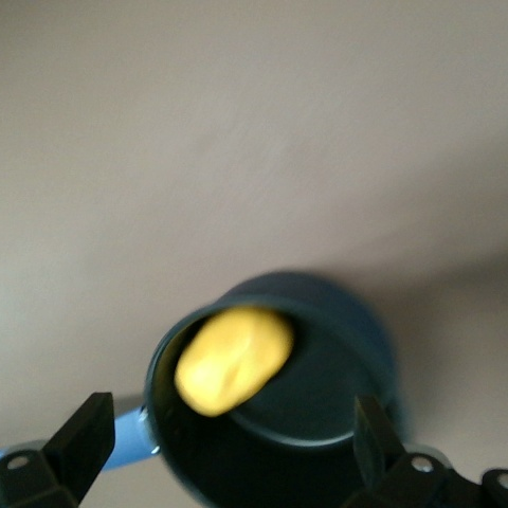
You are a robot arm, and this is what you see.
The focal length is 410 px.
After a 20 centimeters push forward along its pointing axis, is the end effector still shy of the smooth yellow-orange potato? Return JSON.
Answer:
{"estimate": false}
